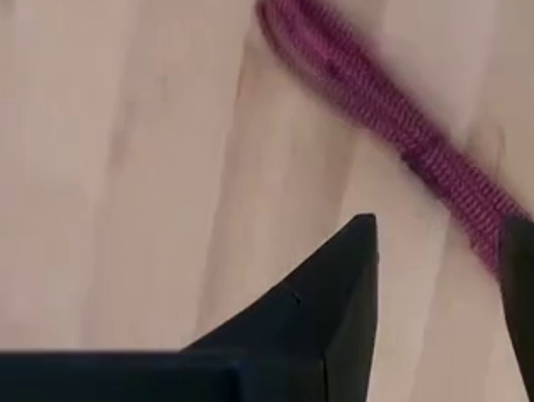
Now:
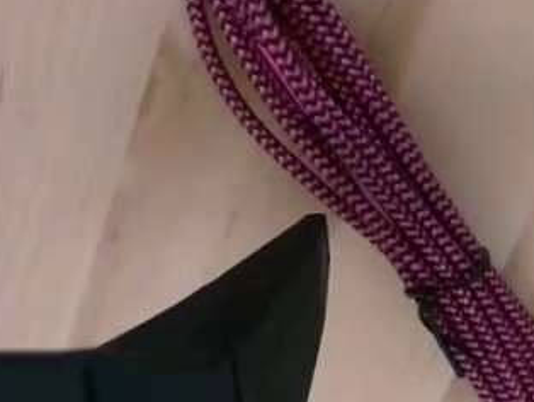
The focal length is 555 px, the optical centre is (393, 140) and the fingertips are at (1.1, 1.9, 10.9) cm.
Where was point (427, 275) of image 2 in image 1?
[414, 146]
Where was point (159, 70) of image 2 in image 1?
[245, 60]
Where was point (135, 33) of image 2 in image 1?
[230, 40]
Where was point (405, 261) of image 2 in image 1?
[400, 140]
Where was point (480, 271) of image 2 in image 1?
[446, 142]
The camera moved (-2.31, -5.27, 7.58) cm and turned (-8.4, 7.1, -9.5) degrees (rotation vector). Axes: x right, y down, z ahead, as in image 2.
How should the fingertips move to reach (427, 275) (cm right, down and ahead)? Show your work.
In image 1: (414, 146)
Lens distortion: small
Without the rotation = (414, 146) rotated by (8.4, -7.1, 9.5) degrees = (351, 62)
Shift in y = 62 − 275 = -213 px
Pixels from centre = 62 − 140 = -78 px
Depth = (focal length × move down − pixels from centre × move ahead) ÷ shift = (555 × (-5.27) − (-78) × 7.58) ÷ (-213) = (-2924.85 − (-591.24)) ÷ (-213) = -2333.61 ÷ (-213) = 11.0 cm
Right of the camera = (x − centre x) × depth ÷ focal length = (427 − 393) × 11.0 ÷ 555 = 0.7 cm
Down from the camera = (y − centre y) × depth ÷ focal length = (275 − 140) × 11.0 ÷ 555 = 2.7 cm
Offset = (right, down, depth) − fingertips = (0.7, 2.7, 11.0) − (1.1, 1.9, 10.9) = (-0.4, 0.8, 0.1) cm
Between the fingers? yes
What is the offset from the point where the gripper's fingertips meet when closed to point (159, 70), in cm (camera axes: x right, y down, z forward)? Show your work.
In image 1: (245, 60)
Lens distortion: small
Without the rotation = (245, 60) rotated by (8.4, -7.1, 9.5) degrees = (185, -62)
Shift in y = -62 − 70 = -132 px
Pixels from centre = -62 − 140 = -202 px
Depth = (focal length × move down − pixels from centre × move ahead) ÷ shift = (555 × (-5.27) − (-202) × 7.58) ÷ (-132) = (-2924.85 − (-1531.16)) ÷ (-132) = -1393.69 ÷ (-132) = 10.6 cm
Right of the camera = (x − centre x) × depth ÷ focal length = (159 − 393) × 10.6 ÷ 555 = -4.5 cm
Down from the camera = (y − centre y) × depth ÷ focal length = (70 − 140) × 10.6 ÷ 555 = -1.3 cm
Offset = (right, down, depth) − fingertips = (-4.5, -1.3, 10.6) − (1.1, 1.9, 10.9) = (-5.6, -3.2, -0.3) cm
Between the fingers? no
